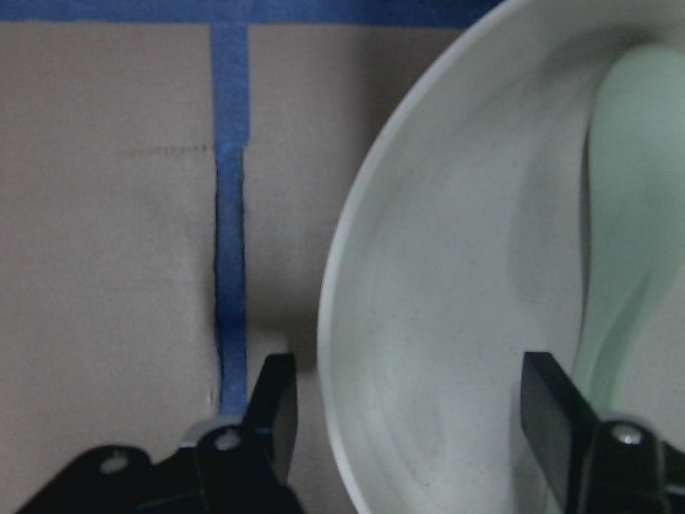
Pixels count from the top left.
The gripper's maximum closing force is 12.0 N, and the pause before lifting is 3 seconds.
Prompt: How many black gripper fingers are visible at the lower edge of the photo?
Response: Two

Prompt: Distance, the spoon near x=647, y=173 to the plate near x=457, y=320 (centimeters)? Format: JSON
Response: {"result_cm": 6.7}

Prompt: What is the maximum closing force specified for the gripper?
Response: The maximum closing force specified for the gripper is 12.0 N.

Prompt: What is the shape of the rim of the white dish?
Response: Curved, like part of a circle

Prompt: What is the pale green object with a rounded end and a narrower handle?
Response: A spoon

